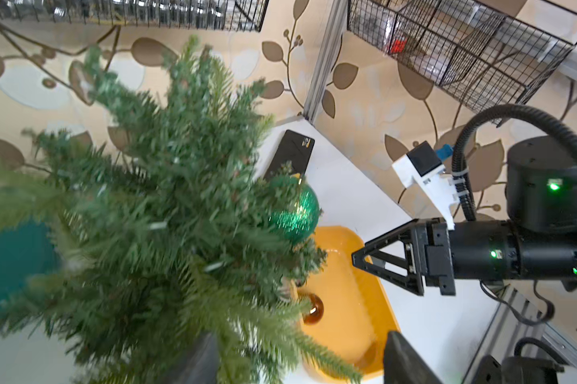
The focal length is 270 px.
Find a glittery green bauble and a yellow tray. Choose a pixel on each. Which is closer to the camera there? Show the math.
Glittery green bauble: at (298, 222), depth ≈ 20.5 cm
Yellow tray: at (357, 322), depth ≈ 48.6 cm
Depths: 20.5 < 48.6
Closer to the camera: glittery green bauble
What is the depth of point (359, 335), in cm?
47.4
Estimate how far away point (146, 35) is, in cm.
47.9
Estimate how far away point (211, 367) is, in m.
0.093
